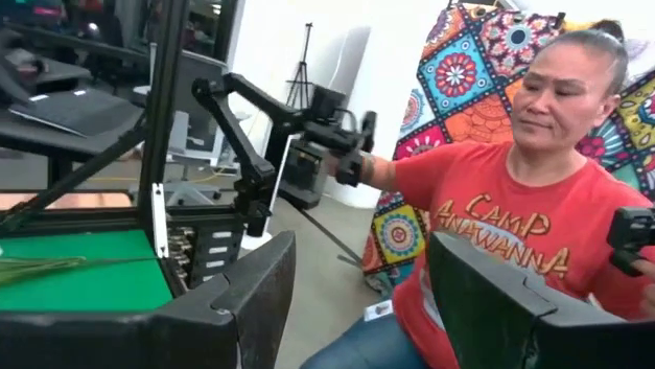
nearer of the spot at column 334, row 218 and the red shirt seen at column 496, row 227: The red shirt seen at column 496, row 227.
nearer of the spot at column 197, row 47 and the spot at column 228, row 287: The spot at column 228, row 287.
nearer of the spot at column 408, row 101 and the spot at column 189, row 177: The spot at column 408, row 101.
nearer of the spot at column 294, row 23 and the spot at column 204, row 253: The spot at column 204, row 253.
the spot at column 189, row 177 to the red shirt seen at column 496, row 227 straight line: 2.70 m.
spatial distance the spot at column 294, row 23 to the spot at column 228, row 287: 3.73 m.
